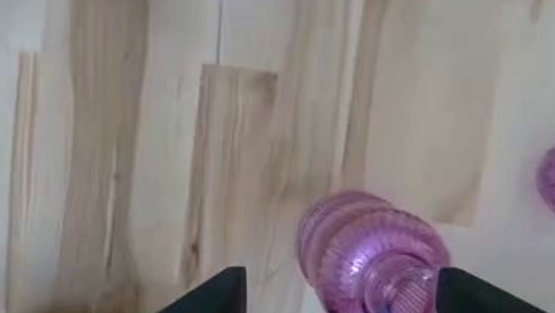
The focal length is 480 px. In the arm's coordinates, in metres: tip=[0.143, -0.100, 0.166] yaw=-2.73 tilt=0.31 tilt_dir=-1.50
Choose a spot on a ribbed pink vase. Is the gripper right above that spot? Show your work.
Ribbed pink vase: pixel (372, 252)
Spot straight below the gripper: (291, 219)
Error right in the picture ≈ 0.025 m
Error up in the picture ≈ -0.005 m
Picture right, in the arm's axes = (cos(yaw), sin(yaw)) = (cos(-2.73), sin(-2.73)) = (-0.916, -0.400)
Picture up, in the arm's axes = (-sin(yaw), cos(yaw)) = (0.400, -0.916)
Move = error right × picture right + error up × picture up = 0.025 × (-0.916, -0.400) + (-0.005) × (0.400, -0.916) = (-0.025, -0.005) m
Target = tip + move = (0.143, -0.100) + (-0.025, -0.005) = (0.118, -0.105) m
Length of the move = √((-0.025)² + (-0.005)²) = 0.025 m
Lined up (within 0.02 m)? 0.025 ≥ 0.02, so no
